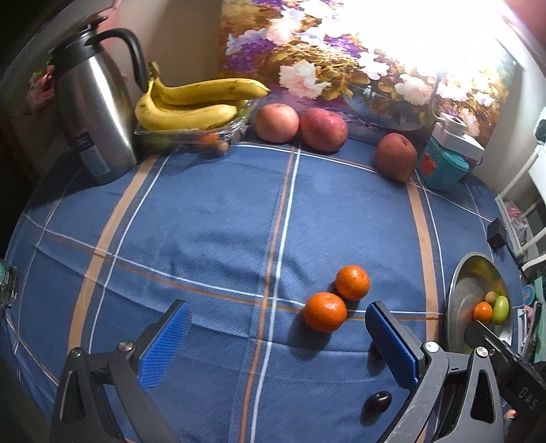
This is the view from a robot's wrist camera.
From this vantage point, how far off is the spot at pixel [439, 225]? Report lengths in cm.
Approximately 27.3 cm.
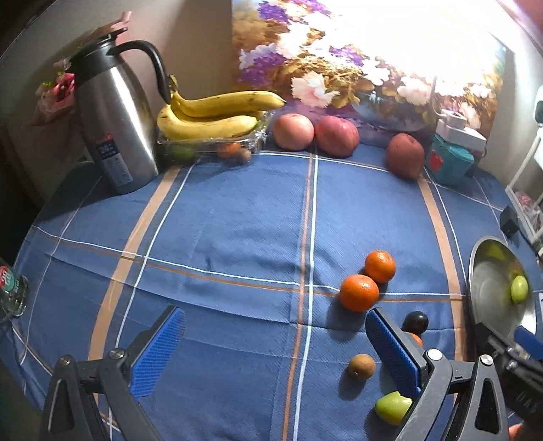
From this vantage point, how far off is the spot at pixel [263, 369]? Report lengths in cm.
Approximately 16.6 cm.
